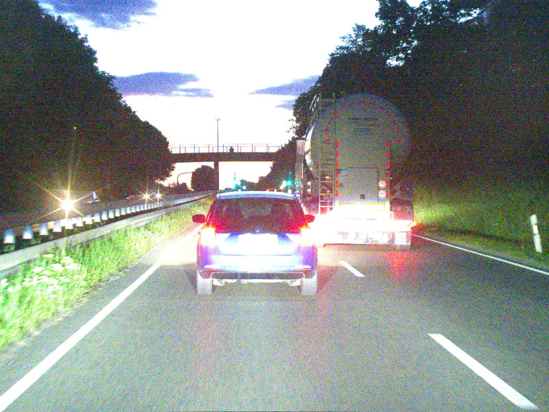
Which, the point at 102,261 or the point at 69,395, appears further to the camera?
the point at 102,261

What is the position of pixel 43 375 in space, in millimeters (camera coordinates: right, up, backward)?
(-1864, -1363, -9477)

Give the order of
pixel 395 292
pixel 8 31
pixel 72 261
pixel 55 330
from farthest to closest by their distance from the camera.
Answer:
1. pixel 8 31
2. pixel 395 292
3. pixel 72 261
4. pixel 55 330

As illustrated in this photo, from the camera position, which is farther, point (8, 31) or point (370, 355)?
point (8, 31)

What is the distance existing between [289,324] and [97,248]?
6.51 m

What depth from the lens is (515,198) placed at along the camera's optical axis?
151ft

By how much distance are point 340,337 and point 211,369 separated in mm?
2553

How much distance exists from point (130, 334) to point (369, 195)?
628 inches

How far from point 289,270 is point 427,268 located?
7.69 m

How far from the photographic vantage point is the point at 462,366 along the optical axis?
1019 cm

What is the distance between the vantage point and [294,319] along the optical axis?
13.8 metres

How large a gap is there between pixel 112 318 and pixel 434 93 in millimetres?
48852

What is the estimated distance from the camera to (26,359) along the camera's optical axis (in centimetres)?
1034

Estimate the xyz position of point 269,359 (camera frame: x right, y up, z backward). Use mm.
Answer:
(-42, -1357, -10472)

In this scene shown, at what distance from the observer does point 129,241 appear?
72.0 feet

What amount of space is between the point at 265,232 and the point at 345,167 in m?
12.8

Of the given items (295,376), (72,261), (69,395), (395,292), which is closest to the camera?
(69,395)

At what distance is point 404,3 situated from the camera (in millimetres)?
63484

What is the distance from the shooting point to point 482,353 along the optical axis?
11.0 meters

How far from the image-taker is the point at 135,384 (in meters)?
9.07

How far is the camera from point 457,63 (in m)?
61.1

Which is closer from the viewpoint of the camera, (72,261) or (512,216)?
(72,261)

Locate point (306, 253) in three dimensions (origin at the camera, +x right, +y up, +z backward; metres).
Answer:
(0.41, -0.61, -15.04)
